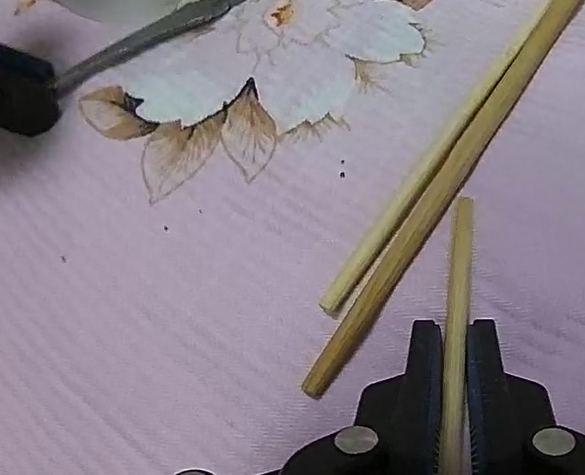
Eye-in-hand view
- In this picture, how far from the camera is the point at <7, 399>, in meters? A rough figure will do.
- 0.13 meters
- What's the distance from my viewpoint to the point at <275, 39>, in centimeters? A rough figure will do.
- 17 centimeters
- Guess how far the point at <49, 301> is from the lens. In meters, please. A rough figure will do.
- 0.14 meters
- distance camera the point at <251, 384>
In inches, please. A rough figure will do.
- 5 inches
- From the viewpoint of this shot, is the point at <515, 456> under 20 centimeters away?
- yes
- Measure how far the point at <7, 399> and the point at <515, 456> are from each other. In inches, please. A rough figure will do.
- 5 inches
